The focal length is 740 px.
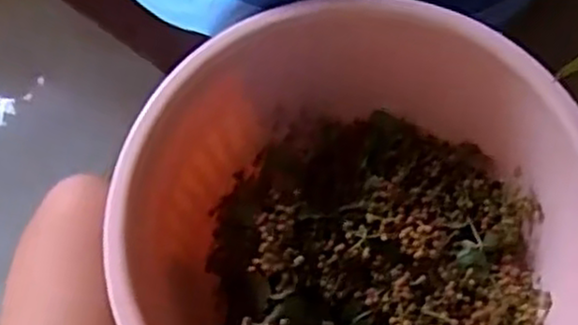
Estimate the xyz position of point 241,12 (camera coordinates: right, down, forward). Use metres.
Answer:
(-0.033, -0.104, 0.530)

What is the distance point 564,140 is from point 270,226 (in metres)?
0.210

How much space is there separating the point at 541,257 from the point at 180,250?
0.273 meters

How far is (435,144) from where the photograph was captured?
590mm

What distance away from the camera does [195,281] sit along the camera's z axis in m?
0.568

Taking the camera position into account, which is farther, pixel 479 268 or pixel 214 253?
pixel 214 253

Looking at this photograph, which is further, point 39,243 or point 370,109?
point 370,109

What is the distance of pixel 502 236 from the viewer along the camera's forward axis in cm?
54.4

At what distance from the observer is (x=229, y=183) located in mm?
600

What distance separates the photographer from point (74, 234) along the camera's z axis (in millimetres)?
516

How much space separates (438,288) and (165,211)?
204 mm

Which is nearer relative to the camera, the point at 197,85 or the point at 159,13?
the point at 197,85

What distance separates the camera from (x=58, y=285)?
50.3cm

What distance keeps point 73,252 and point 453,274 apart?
26.5 cm

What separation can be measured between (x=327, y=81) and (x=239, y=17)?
10.9 cm

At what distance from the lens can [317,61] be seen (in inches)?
23.77

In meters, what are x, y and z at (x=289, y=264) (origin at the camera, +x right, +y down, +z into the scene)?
(0.001, 0.072, 0.512)

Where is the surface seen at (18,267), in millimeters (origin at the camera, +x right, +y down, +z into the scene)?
(-186, 73, 515)

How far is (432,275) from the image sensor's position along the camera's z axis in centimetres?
51.7

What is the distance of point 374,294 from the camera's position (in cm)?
52.3

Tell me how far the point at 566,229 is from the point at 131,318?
302 millimetres
